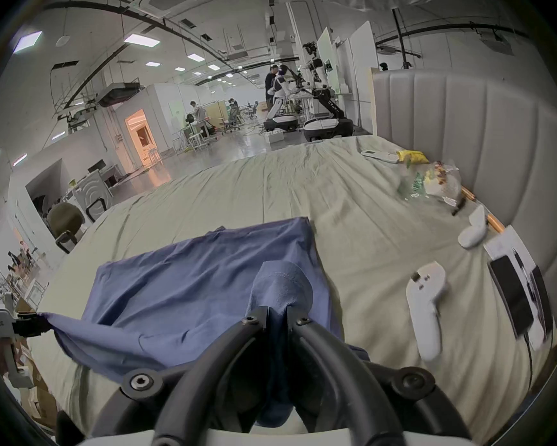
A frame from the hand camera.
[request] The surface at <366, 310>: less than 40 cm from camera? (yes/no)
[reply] yes
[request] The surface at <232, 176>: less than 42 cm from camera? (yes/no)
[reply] no
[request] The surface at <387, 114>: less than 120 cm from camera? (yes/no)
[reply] yes
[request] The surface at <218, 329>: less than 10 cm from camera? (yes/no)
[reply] no
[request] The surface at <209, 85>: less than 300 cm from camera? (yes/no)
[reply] no
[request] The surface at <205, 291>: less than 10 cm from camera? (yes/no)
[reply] no
